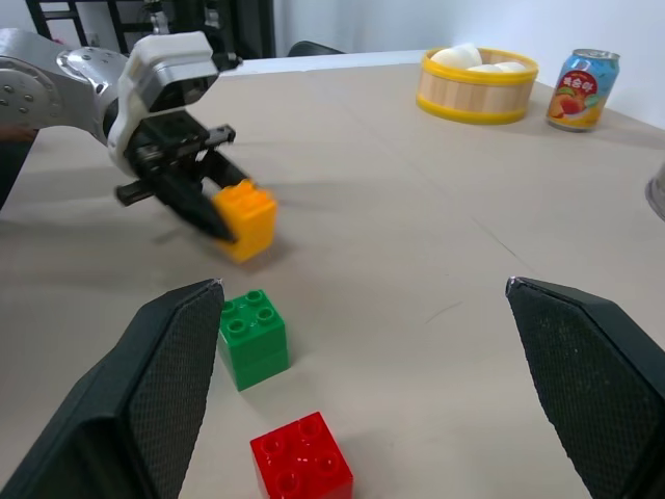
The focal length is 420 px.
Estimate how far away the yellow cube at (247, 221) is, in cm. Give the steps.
Real size: about 5.5 cm
Endpoints: (241, 181), (253, 256)
Size in the image = sqrt((253 - 241)^2 + (256 - 181)^2) = 76 px
Distance = focal length * real size / size in the image = 420 * 5.5 / 76 = 30.4 cm
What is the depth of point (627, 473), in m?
0.063
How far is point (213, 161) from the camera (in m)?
0.335
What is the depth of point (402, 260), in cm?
32.1
